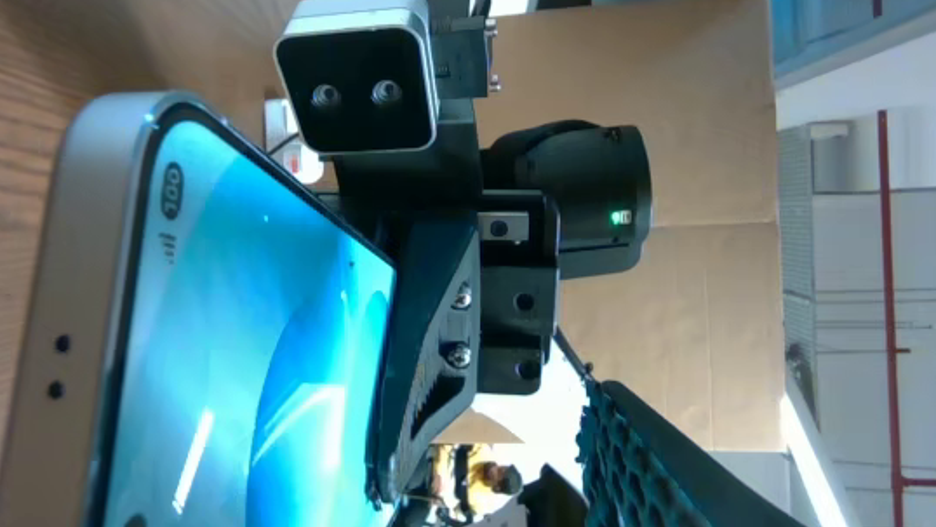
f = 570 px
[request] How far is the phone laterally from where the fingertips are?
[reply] 2.2 centimetres left
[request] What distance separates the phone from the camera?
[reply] About 6.6 centimetres
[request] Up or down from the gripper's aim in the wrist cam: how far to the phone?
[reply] 3.2 centimetres up
